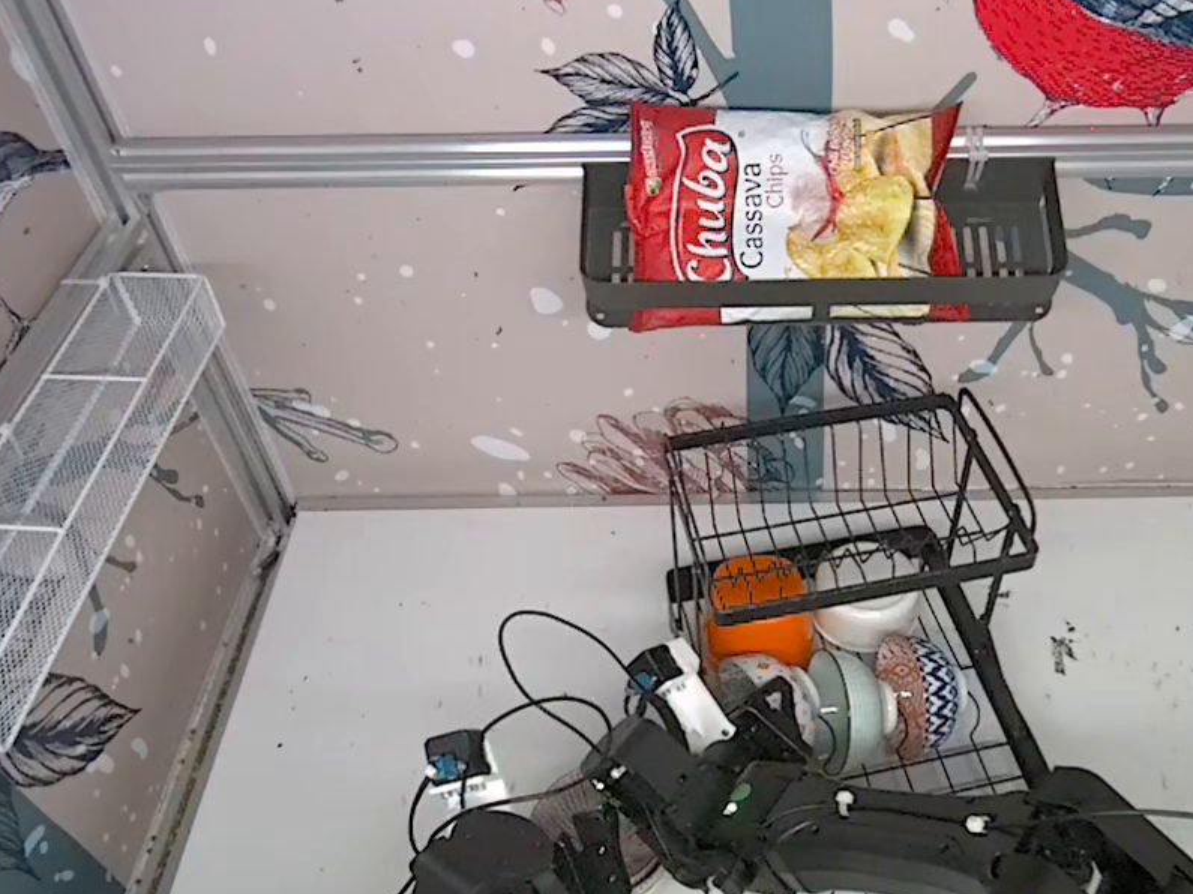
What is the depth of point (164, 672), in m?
1.143
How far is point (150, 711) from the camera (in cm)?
105.6
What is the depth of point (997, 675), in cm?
99.8
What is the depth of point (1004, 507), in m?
0.905
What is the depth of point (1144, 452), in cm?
123.0
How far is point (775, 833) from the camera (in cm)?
66.5
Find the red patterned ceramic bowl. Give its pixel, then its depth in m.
(925, 687), 0.932 m
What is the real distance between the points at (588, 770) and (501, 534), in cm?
53.1
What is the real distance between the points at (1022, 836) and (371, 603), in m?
0.802
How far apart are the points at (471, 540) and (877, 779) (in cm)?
52.9
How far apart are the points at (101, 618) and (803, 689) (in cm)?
62.3
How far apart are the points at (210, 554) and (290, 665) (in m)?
0.190
